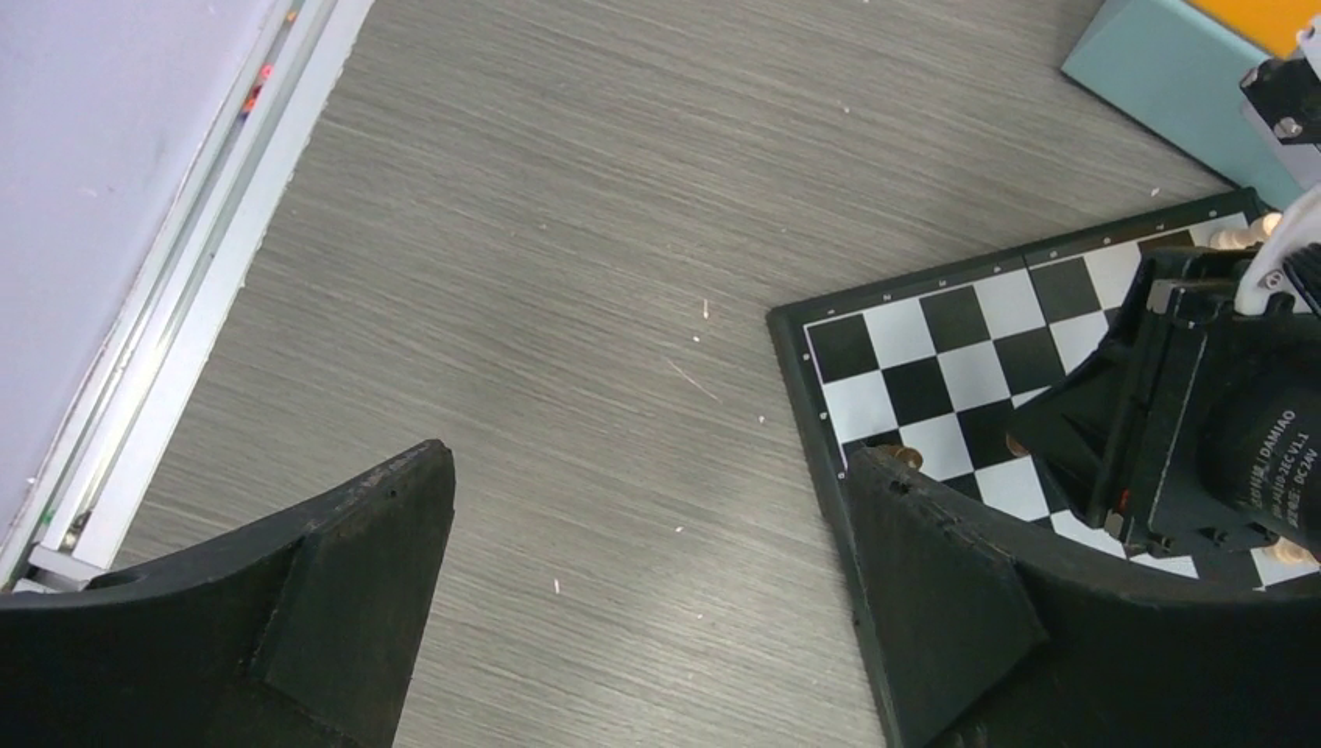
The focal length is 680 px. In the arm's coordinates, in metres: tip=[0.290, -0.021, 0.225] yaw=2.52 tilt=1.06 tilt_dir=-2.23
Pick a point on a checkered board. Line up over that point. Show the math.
Checkered board: pixel (919, 351)
Going straight down, the gripper lands at: (633, 484)
Error right in the picture ≈ 0.150 m
Error up in the picture ≈ 0.068 m
Picture right, in the arm's axes = (cos(yaw), sin(yaw)) = (cos(2.52), sin(2.52)) = (-0.813, 0.582)
Picture up, in the arm's axes = (-sin(yaw), cos(yaw)) = (-0.582, -0.813)
Move = error right * picture right + error up * picture up = 0.150 * (-0.813, 0.582) + 0.068 * (-0.582, -0.813) = (-0.162, 0.032) m
New position = tip + move = (0.290, -0.021) + (-0.162, 0.032) = (0.128, 0.011) m
Length of the move = sqrt((-0.162)^2 + 0.032^2) = 0.165 m
Lined up to begin with (within 0.02 m)? 0.165 >= 0.02, so no
